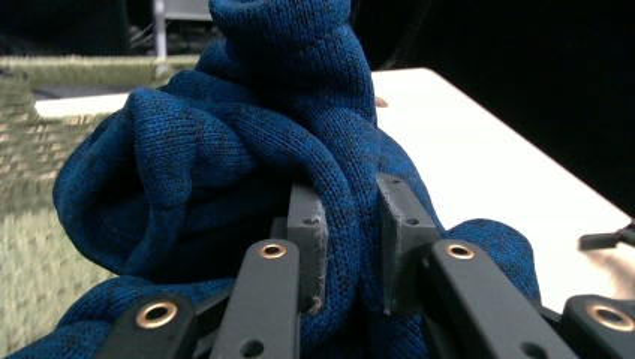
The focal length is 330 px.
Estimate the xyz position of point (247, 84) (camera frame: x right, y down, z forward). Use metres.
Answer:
(-0.024, -0.033, 0.111)

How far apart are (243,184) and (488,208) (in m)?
0.428

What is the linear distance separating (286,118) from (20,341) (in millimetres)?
247

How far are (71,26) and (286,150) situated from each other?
4.132ft

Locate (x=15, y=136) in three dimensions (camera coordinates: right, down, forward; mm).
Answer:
(-245, -35, 262)

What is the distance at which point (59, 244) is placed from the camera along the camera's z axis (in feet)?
0.836

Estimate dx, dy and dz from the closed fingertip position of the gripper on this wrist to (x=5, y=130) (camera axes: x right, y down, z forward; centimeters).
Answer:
(-25.8, -4.6, 14.4)

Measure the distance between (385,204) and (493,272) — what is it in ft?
0.100

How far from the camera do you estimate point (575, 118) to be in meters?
1.129

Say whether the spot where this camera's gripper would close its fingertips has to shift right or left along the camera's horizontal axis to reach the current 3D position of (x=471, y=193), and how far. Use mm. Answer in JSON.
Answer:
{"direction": "right", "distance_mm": 206}

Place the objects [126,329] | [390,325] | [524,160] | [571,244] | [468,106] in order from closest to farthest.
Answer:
[126,329]
[390,325]
[571,244]
[524,160]
[468,106]

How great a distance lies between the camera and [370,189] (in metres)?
0.093

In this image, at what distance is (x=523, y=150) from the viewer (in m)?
0.590

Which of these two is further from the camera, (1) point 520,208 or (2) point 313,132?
(1) point 520,208

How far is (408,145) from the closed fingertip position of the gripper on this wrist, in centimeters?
40.5

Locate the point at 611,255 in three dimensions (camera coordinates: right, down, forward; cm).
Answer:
(41.2, 10.6, 45.2)

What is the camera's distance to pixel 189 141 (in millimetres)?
86

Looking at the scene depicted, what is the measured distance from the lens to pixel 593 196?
0.548 m

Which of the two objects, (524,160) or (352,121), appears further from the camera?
(524,160)

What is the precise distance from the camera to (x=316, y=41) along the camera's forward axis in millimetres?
90

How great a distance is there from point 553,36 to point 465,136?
2.995ft

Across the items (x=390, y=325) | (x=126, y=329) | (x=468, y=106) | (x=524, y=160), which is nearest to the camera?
(x=126, y=329)

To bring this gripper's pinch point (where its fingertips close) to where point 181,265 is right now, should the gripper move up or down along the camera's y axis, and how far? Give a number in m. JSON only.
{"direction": "down", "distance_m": 0.020}

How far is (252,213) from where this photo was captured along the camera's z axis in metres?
0.110

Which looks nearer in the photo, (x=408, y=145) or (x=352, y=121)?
(x=352, y=121)

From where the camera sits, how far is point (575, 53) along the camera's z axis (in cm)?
109.1

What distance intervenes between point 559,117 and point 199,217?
142.4 centimetres
